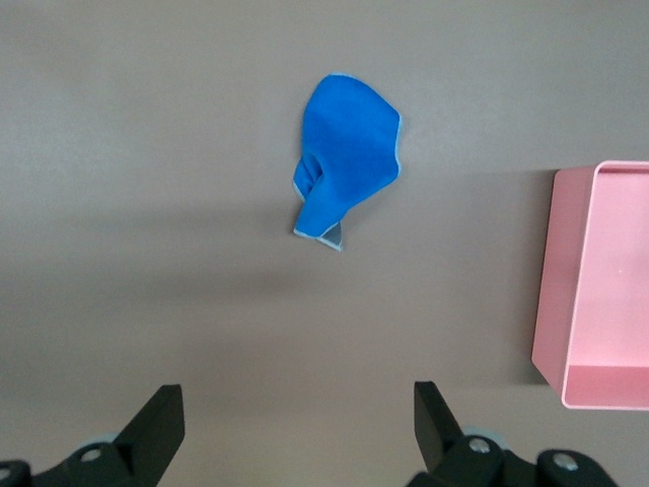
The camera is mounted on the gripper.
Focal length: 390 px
**Question:** From the camera, how far is point (403, 330), in centimeters? No need to be exact.
**Answer:** ~60 centimeters.

**Question:** From the camera, how far is point (147, 379), in centimeters? No need to be exact.
**Answer:** ~63 centimeters.

**Question:** From the camera, how far is point (204, 300), in centimeters? No need to be exact.
**Answer:** ~60 centimeters.

**Question:** From the camera, how far is point (500, 328), in centimeters? No need to be exact.
**Answer:** ~60 centimeters.

**Question:** From the camera, how far is point (330, 193), in centimeters? No need to be exact.
**Answer:** ~51 centimeters.

**Question:** From the camera, how far is point (155, 282), in centimeters? No need to be exact.
**Answer:** ~60 centimeters.

